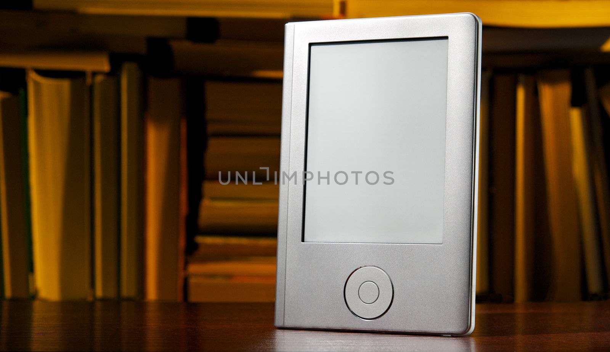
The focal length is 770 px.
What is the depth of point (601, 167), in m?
0.70
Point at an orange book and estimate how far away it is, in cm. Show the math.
Position in the image: (559, 185)
Opposite edges: (552, 70), (569, 300)
Apparent size = sqrt((569 - 552)^2 + (300 - 70)^2) = 231 px
Physical size ≈ 20.9 cm
Depth = focal length * physical size / apparent size = 770 * 20.9 / 231 = 69.7 cm
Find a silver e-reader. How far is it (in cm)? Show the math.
Position in the image: (380, 174)
Opposite edges: (370, 330), (387, 18)
Apparent size = sqrt((387 - 370)^2 + (330 - 18)^2) = 312 px
Physical size ≈ 18.3 cm
Depth = focal length * physical size / apparent size = 770 * 18.3 / 312 = 45.2 cm
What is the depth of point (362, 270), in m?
0.44
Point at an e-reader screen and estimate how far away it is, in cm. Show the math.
Position in the image: (376, 141)
Opposite edges: (368, 242), (383, 40)
Apparent size = sqrt((383 - 368)^2 + (242 - 40)^2) = 203 px
Physical size ≈ 12.0 cm
Depth = focal length * physical size / apparent size = 770 * 12.0 / 203 = 45.5 cm
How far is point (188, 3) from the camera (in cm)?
67.1
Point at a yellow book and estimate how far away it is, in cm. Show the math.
Position in the image: (131, 181)
Opposite edges: (131, 64), (131, 298)
Apparent size = 298 - 64 = 234 px
Physical size ≈ 21.0 cm
Depth = focal length * physical size / apparent size = 770 * 21.0 / 234 = 69.1 cm
